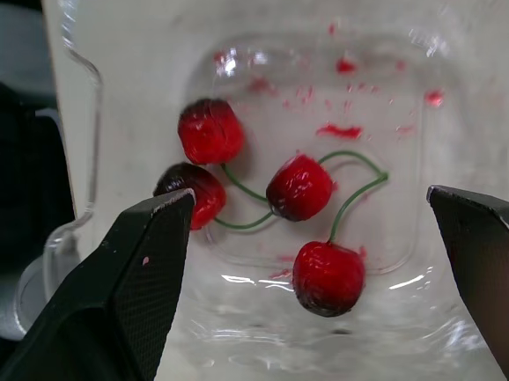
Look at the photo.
Prompt: Tell me the width of the red cherry located at <329, 273> in the real world. (in mm) Just the number.
Response: 29

Prompt: For this image, determine the depth of the curved green stem located at <384, 176>. (in mm) Just the number.
Response: 152

Prompt: From where this photo was taken, how far away is the red cherry located at <329, 273>? (in mm) Just the number.
Response: 138

Prompt: Roughly how far is the curved green stem located at <384, 176> from the red cherry located at <329, 273> in the actual scene? (in mm) Just the number.
Response: 48

